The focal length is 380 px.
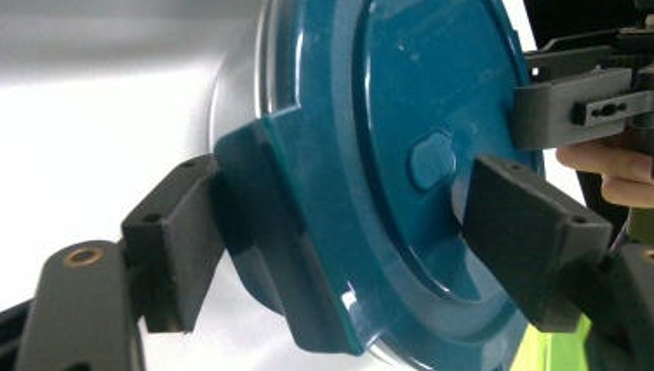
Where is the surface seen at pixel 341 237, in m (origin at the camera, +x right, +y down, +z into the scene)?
(0.003, 0.010, 0.072)

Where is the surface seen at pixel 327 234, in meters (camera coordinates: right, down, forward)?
(0.000, 0.009, 0.068)

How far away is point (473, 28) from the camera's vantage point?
5.07 inches

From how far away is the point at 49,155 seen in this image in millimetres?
102

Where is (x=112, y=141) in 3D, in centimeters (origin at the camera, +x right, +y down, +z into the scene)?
(-6.5, -1.3, 11.4)

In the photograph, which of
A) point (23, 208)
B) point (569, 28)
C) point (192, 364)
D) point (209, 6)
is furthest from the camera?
point (569, 28)

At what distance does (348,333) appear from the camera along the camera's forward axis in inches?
2.85

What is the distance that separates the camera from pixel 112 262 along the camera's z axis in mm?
60

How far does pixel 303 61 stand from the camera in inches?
2.69

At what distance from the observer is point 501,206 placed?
8.5 cm

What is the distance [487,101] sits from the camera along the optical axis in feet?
0.43

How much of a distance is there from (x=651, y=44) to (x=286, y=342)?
0.21m

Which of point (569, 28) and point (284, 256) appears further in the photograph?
point (569, 28)

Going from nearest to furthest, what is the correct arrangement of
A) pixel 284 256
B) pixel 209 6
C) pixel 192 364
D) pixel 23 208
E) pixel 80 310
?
1. pixel 80 310
2. pixel 284 256
3. pixel 23 208
4. pixel 192 364
5. pixel 209 6

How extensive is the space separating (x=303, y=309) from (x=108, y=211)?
7.2 centimetres

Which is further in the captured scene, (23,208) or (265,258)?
(23,208)

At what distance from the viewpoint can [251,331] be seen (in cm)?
13.4

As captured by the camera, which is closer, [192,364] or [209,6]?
[192,364]

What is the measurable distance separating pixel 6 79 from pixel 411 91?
0.11m

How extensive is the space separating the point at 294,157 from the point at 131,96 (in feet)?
0.27

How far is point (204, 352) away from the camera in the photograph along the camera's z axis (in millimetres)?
121

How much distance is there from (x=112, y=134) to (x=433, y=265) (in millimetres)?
100

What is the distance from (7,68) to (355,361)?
0.16 meters
